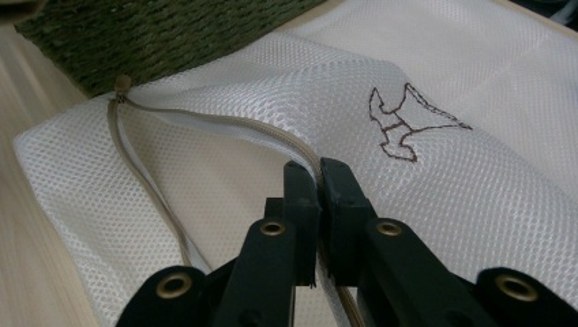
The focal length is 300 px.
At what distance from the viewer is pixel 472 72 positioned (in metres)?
0.29

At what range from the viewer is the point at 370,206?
0.08m

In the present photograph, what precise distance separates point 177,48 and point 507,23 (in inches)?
13.44

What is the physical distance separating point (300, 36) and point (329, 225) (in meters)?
0.28

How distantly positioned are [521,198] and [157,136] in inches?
10.78

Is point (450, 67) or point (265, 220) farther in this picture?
point (450, 67)

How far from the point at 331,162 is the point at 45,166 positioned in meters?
0.23

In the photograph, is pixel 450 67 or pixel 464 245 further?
pixel 450 67

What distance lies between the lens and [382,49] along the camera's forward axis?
30.7cm

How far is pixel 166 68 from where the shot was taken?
27.3cm

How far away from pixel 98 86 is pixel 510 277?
28.7cm

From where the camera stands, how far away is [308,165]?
11.3 cm

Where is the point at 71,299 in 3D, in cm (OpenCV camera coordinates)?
(-14.9, 9.4, 20.2)

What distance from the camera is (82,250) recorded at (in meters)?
0.21

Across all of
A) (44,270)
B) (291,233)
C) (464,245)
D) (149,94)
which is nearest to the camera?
(291,233)

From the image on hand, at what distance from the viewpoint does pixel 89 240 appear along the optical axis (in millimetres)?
213

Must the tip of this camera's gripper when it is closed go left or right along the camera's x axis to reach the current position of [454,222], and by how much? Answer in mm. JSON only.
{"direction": "right", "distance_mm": 98}

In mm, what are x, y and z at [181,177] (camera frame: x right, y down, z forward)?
(-87, 12, 241)

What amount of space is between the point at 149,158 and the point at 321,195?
0.641ft

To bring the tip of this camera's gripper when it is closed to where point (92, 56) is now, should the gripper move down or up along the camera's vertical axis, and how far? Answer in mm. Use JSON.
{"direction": "up", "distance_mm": 88}

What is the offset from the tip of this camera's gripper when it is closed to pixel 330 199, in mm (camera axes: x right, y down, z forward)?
(3, 4, -29)

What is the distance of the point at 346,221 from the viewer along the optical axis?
0.08 meters

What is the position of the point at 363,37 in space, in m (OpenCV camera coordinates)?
(0.080, -0.135, 0.318)

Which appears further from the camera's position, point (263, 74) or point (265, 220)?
point (263, 74)

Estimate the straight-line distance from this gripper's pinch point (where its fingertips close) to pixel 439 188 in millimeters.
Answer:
124

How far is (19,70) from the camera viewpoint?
31.4 cm

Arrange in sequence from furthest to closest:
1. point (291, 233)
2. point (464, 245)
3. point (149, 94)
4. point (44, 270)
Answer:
point (149, 94) → point (44, 270) → point (464, 245) → point (291, 233)
